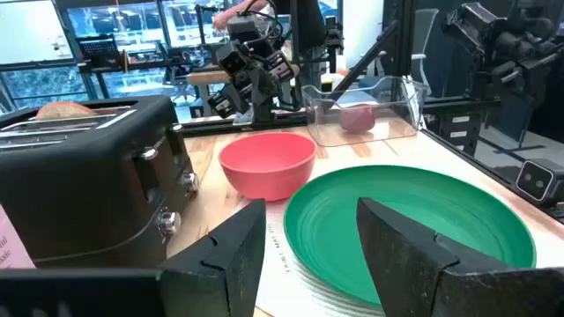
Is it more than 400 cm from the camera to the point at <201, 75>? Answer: No
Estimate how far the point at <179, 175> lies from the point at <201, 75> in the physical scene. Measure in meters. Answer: 2.078 m
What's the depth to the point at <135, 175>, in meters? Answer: 0.294 m
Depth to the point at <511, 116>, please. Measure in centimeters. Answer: 284.1 cm
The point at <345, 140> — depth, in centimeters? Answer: 63.4 cm
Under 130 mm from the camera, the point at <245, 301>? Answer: Yes
